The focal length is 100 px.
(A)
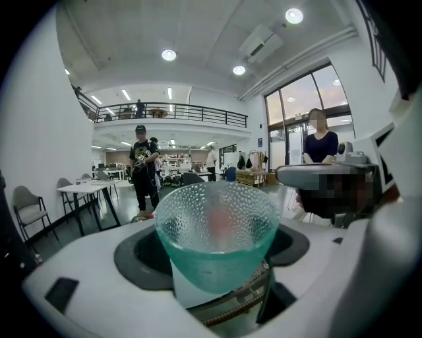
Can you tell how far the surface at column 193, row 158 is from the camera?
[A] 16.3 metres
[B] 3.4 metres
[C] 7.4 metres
[C] 7.4 metres
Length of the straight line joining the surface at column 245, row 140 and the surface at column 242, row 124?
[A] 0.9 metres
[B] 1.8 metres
[A] 0.9 metres
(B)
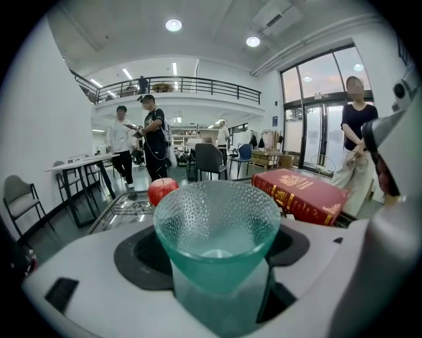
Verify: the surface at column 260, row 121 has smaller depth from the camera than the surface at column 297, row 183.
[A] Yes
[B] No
[B] No
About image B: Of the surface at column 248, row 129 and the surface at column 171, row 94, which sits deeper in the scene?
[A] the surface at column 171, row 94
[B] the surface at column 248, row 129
[B] the surface at column 248, row 129
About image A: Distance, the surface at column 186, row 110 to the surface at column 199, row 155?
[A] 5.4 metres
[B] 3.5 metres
[B] 3.5 metres
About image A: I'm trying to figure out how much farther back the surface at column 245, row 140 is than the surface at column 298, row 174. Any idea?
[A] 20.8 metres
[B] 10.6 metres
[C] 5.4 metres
[C] 5.4 metres
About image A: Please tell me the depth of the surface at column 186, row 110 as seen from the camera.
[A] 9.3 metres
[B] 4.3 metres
[B] 4.3 metres
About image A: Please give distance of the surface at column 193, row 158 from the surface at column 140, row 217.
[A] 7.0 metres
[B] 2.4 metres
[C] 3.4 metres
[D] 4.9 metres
[A] 7.0 metres
